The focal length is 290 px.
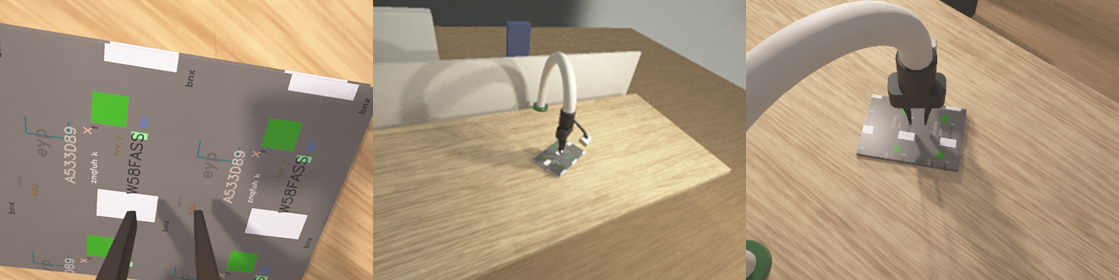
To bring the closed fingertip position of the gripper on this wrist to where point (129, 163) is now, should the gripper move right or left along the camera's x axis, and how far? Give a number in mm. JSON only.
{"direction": "left", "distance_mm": 22}

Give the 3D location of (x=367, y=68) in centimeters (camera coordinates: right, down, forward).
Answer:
(9.7, -3.8, 15.6)

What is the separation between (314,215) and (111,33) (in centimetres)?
15.7

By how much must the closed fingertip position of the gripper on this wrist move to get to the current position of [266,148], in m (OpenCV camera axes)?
(0.054, -0.033, 0.021)

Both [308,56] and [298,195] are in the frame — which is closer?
[308,56]

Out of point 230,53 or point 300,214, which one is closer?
point 230,53

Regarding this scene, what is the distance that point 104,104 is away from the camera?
0.149 metres

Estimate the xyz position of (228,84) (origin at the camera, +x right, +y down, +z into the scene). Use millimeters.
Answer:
(21, -28, 146)

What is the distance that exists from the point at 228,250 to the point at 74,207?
0.330 feet

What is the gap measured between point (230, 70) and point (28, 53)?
0.319ft

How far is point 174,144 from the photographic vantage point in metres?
0.158

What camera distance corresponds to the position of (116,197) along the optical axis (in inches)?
6.74

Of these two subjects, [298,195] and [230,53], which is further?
[298,195]

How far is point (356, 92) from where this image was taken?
14.9cm

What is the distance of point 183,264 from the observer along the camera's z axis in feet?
0.633

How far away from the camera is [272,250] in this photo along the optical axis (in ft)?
0.621

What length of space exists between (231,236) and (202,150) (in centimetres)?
6.3

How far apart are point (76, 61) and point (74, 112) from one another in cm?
2.6

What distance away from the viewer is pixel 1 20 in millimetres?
144

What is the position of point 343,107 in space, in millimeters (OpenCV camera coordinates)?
(81, -17, 152)

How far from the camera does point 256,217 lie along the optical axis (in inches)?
7.03

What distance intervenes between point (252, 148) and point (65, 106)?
101mm

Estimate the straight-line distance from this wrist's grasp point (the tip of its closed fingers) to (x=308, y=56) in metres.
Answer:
0.111

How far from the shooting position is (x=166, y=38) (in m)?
0.148
